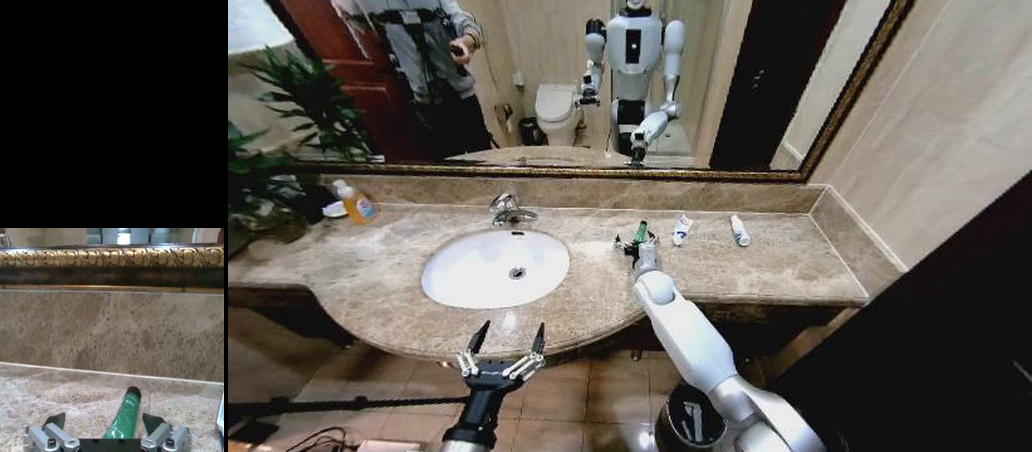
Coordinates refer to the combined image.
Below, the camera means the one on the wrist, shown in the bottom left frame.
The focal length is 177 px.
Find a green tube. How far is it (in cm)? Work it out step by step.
Location: (125, 413)
Opposite edges: (117, 411), (136, 421)
Apparent size = √((136 − 117)² + (421 − 411)²) = 21 px
Real size ≈ 2.6 cm
Depth = focal length × real size ÷ apparent size = 177 × 2.6 ÷ 21 = 21.9 cm
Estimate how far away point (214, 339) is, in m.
0.317
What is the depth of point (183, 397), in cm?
29.3
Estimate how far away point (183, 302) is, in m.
0.311
